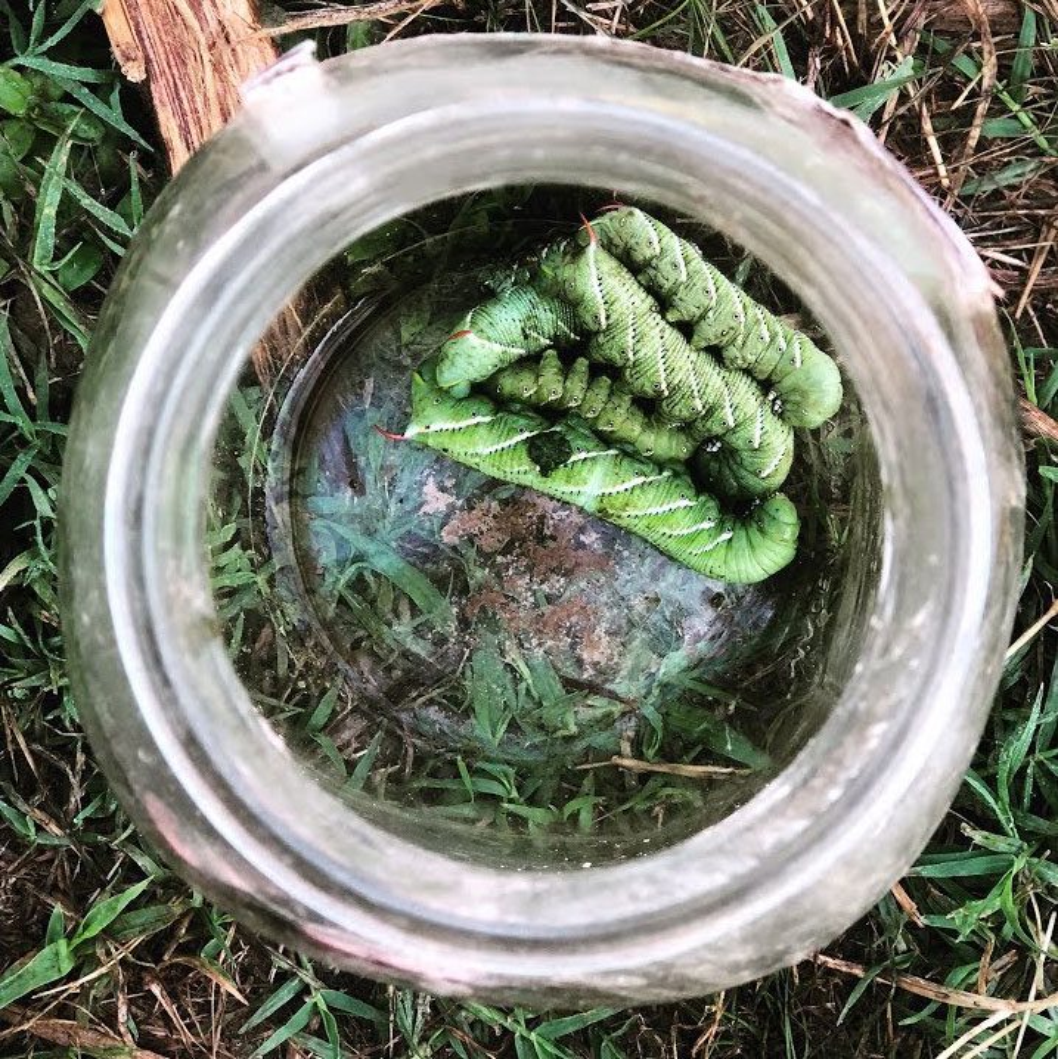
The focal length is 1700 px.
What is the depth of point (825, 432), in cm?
22.7
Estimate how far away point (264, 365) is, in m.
0.223
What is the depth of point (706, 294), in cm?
21.3
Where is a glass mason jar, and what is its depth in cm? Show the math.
Location: (881, 589)
Endpoints: (461, 36), (638, 1002)
Apparent size = sqrt((638 - 461)**2 + (1002 - 36)**2) = 982 px
Real size ~ 11.0 cm
Depth = focal length * real size / apparent size = 1700 * 11.0 / 982 = 19.0 cm
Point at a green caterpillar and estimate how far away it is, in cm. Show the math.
Location: (604, 484)
Endpoints: (412, 401), (790, 558)
Apparent size = sqrt((790 - 412)**2 + (558 - 401)**2) = 409 px
Real size ~ 5.3 cm
Depth = focal length * real size / apparent size = 1700 * 5.3 / 409 = 22.0 cm
